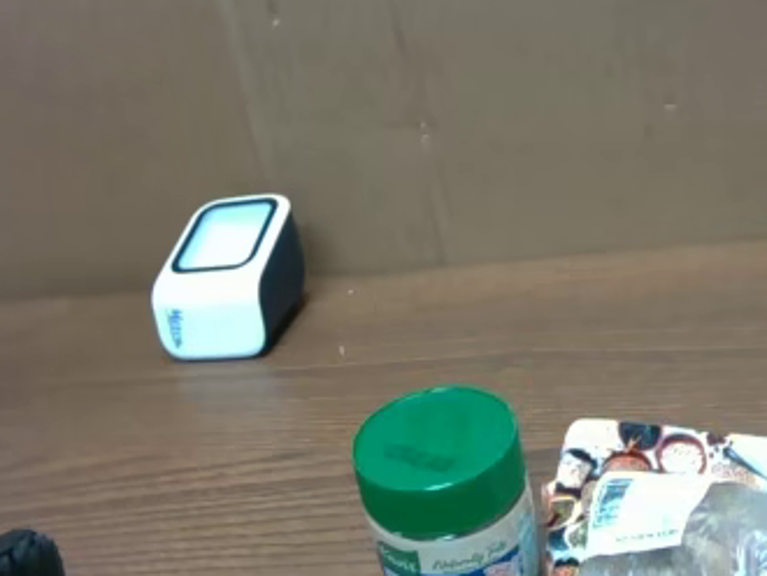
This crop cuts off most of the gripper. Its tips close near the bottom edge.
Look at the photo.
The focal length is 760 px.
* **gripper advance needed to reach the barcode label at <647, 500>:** 15.4 cm
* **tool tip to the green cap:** 18.6 cm
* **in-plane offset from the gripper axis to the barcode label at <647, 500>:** right 7.2 cm, down 11.5 cm
